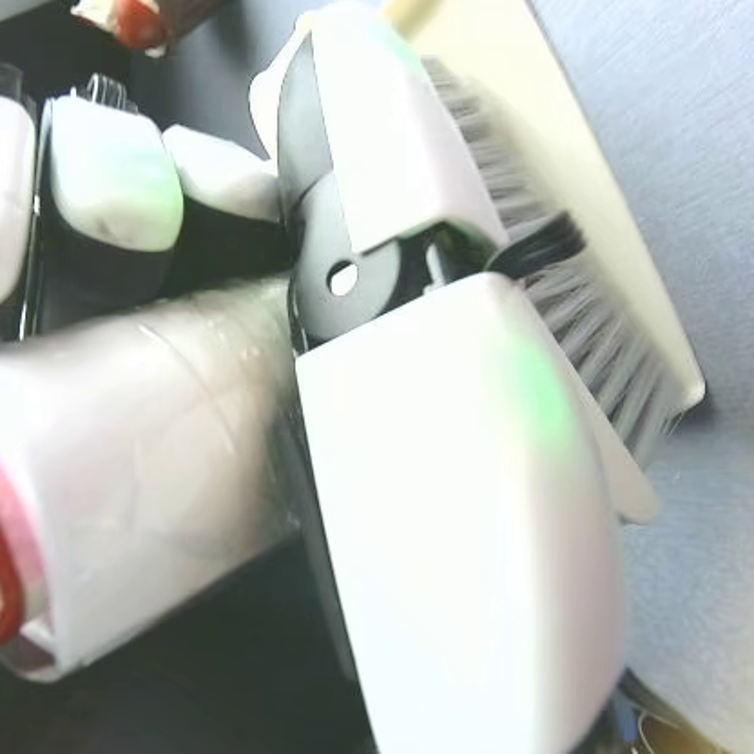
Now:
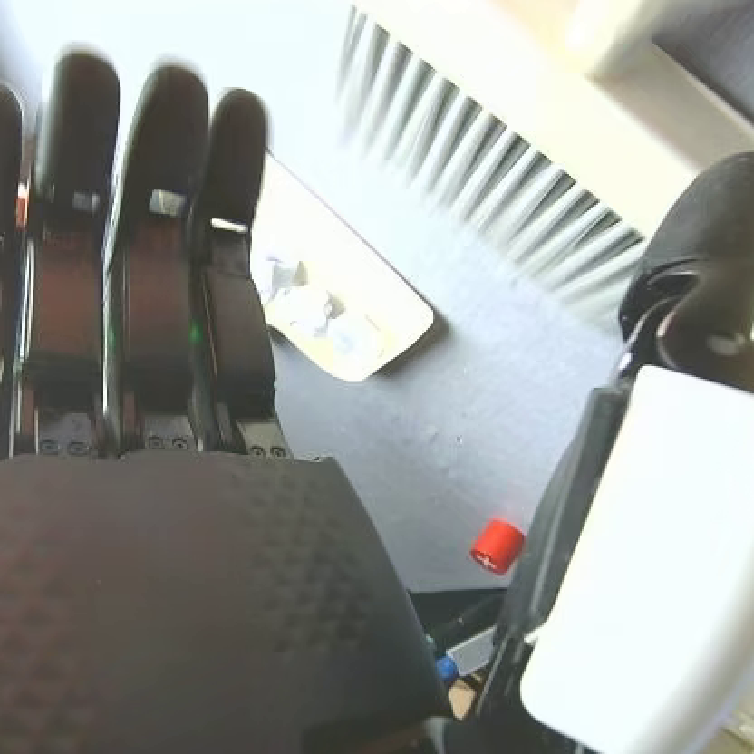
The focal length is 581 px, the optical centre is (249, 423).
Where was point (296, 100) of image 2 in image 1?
out of view
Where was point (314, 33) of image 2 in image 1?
out of view
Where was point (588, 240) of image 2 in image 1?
out of view
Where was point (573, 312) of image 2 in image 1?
out of view
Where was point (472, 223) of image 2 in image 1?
out of view
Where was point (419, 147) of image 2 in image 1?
out of view
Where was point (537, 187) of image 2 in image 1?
out of view
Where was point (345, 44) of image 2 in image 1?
out of view
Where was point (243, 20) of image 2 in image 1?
out of view
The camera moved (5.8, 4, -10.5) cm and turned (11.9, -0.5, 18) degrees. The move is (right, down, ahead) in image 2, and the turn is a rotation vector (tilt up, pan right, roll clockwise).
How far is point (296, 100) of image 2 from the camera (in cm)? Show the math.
Match in image 1: out of view, so can't triangulate
Depth ~ 27.4 cm
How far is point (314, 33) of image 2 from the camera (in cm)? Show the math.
Match in image 1: out of view, so can't triangulate
Depth ~ 24.2 cm
